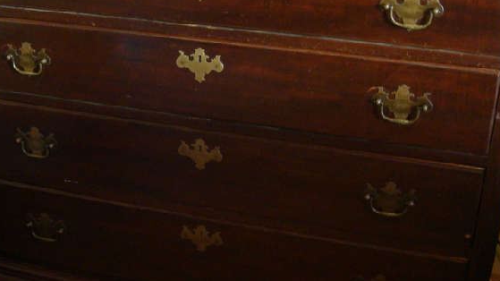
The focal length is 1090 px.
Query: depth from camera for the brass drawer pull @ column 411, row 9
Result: I'd say 166 cm.
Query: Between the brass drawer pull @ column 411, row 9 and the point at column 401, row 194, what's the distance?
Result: 31 cm
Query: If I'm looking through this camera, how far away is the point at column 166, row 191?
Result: Depth: 190 cm.
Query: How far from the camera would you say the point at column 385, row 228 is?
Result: I'd estimate 181 cm.
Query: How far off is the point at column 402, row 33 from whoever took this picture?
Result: Roughly 168 cm from the viewpoint.
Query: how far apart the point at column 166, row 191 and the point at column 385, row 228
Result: Best guess: 39 cm.
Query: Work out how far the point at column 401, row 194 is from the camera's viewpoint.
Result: It's 178 cm away.
